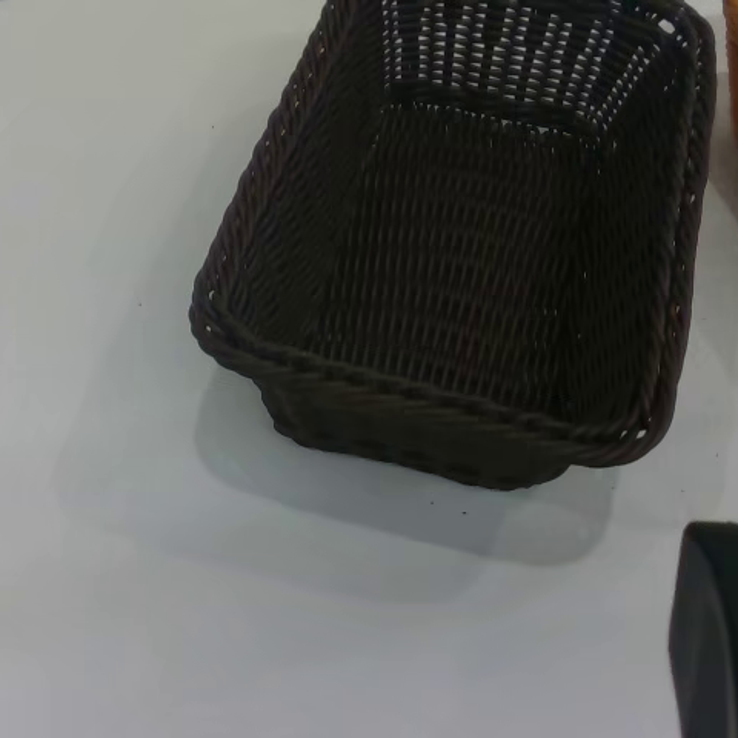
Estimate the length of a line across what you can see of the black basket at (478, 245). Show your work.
Physical size ≈ 20.8 cm
Edges: (229, 203), (695, 257)
Apparent size = √((695 − 229)² + (257 − 203)²) = 469 px
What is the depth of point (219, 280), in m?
0.40
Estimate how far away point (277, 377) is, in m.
0.37
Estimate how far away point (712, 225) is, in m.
0.57
